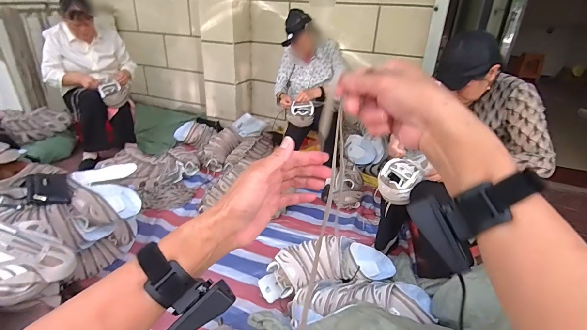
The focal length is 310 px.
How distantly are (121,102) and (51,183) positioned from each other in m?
0.993

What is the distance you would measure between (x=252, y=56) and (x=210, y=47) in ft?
1.093

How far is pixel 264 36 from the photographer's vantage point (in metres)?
2.414

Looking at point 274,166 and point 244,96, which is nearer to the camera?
point 274,166

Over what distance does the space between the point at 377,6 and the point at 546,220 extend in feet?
6.491

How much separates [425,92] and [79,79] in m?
2.270

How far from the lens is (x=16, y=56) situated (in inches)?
84.94

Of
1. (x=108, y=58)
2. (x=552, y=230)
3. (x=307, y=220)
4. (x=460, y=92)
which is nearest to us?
(x=552, y=230)

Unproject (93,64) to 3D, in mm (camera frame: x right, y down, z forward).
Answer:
(-1289, -649, 2015)

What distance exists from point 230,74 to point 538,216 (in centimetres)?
233.0

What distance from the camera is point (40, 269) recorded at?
774 mm

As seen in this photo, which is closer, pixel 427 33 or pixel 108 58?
pixel 427 33

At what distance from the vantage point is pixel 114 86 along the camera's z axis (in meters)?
1.903

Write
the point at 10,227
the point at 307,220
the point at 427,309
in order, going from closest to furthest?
the point at 10,227
the point at 427,309
the point at 307,220

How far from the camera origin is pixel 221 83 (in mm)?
2390

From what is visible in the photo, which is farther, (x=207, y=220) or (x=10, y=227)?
(x=10, y=227)

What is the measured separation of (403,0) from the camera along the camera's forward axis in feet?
5.905

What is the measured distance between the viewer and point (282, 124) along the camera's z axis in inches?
88.91

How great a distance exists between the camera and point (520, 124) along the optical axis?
3.087 ft

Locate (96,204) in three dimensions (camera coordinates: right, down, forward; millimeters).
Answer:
(-733, 145, 1172)

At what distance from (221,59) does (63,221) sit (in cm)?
154.9

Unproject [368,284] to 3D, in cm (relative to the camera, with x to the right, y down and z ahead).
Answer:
(26.3, 41.4, 108.8)

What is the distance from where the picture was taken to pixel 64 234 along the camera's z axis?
110.0 centimetres
